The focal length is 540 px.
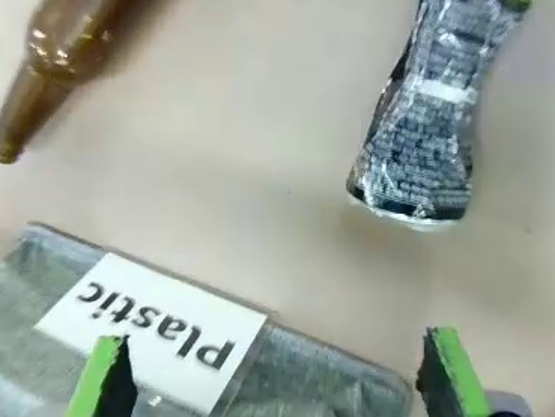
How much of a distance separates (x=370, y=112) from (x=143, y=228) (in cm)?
15.5

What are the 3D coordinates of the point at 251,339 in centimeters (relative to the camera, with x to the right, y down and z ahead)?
(-1.4, 7.2, 29.3)

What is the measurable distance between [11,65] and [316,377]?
0.28 m

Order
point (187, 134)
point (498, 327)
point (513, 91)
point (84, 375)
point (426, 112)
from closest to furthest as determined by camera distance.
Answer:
point (84, 375), point (426, 112), point (513, 91), point (498, 327), point (187, 134)

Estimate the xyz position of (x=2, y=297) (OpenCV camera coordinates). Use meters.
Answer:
(-0.163, 0.054, 0.291)

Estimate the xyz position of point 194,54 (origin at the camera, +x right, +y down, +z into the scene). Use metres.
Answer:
(-0.046, -0.085, 0.291)

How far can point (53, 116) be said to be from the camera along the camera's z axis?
330mm

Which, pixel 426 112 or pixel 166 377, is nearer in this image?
pixel 426 112

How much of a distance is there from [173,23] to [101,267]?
15.3 centimetres

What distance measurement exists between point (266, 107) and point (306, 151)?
31 mm

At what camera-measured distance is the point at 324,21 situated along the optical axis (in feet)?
0.87

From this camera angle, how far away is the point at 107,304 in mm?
298

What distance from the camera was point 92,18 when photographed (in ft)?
0.85

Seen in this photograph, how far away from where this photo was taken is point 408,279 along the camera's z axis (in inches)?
11.16

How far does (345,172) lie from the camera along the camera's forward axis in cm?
28.1

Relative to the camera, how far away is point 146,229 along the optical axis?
1.072ft

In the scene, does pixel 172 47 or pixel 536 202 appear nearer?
pixel 536 202

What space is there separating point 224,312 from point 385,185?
5.24 inches

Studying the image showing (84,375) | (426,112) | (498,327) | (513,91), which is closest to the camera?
(84,375)

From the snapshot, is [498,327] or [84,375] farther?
[498,327]

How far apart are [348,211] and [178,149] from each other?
103 mm

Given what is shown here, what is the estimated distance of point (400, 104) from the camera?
217 millimetres

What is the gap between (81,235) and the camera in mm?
345
